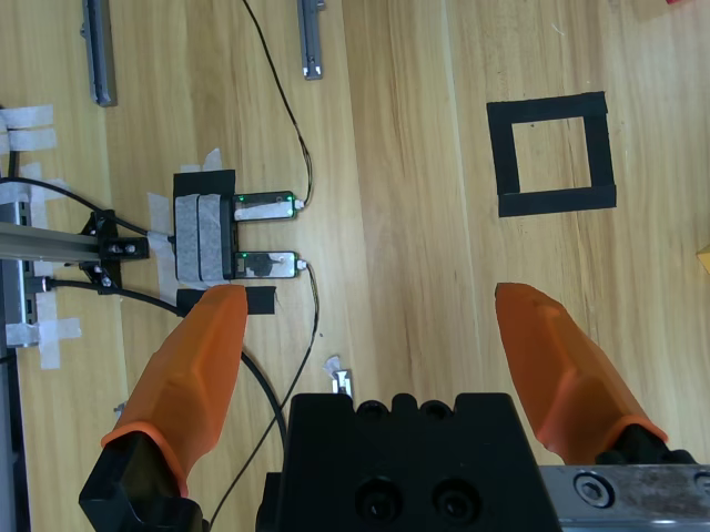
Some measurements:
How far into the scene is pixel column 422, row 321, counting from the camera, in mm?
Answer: Depth: 381mm.
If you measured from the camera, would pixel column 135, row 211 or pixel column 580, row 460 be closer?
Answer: Should be pixel column 580, row 460.
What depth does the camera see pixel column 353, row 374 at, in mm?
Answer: Roughly 382mm.
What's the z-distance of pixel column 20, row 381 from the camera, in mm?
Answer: About 390mm from the camera.
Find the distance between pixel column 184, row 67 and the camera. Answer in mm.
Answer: Its depth is about 389mm.
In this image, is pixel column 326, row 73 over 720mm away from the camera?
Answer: no
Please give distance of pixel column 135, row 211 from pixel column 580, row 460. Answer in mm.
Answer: 394mm
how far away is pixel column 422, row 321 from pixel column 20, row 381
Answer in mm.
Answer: About 367mm, straight-line.
